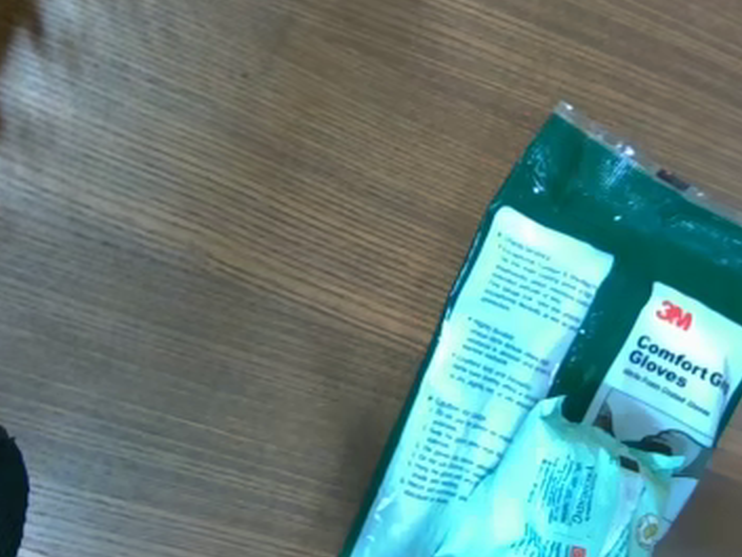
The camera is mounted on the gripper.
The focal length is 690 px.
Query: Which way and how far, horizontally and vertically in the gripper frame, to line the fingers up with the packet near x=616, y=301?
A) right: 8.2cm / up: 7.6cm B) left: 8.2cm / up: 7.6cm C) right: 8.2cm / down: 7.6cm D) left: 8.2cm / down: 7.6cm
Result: C) right: 8.2cm / down: 7.6cm
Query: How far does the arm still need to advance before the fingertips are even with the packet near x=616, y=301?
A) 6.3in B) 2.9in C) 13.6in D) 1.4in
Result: A) 6.3in
